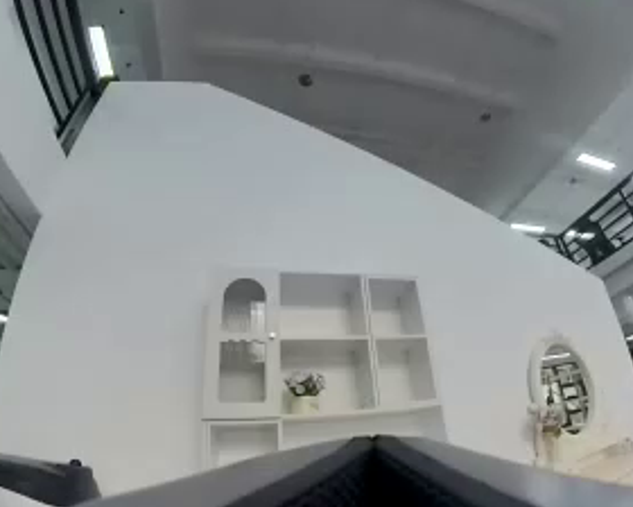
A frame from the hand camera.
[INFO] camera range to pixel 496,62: 4498 mm.
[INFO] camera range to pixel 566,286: 2173 mm.
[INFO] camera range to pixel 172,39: 4047 mm.
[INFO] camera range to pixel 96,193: 1976 mm.
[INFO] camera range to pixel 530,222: 6486 mm.
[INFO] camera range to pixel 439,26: 4204 mm.
